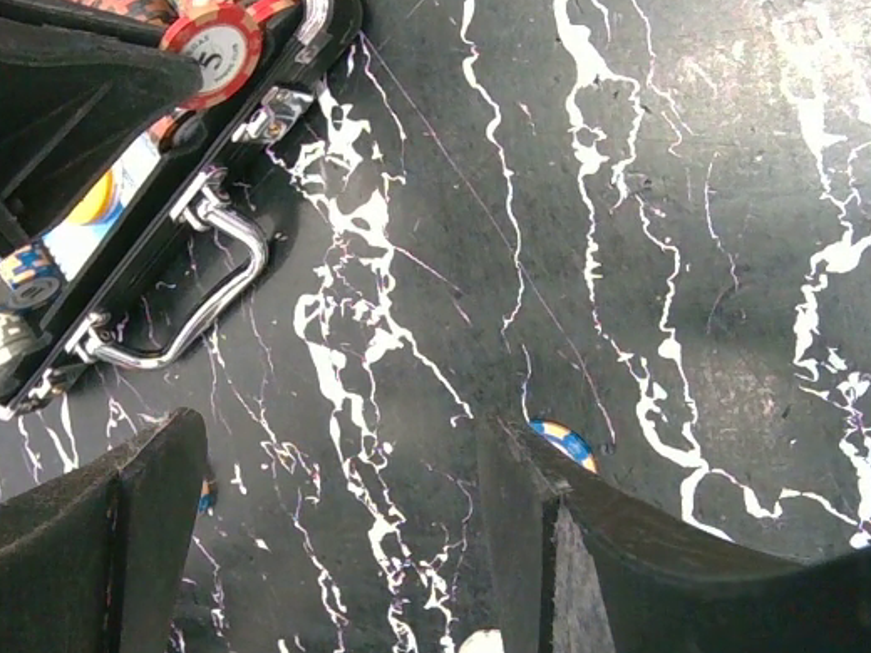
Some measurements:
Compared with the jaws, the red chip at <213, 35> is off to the left.
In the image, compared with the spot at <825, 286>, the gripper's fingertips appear lower.
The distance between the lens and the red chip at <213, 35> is 23.5 cm.
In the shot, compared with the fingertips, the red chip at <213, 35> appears higher.
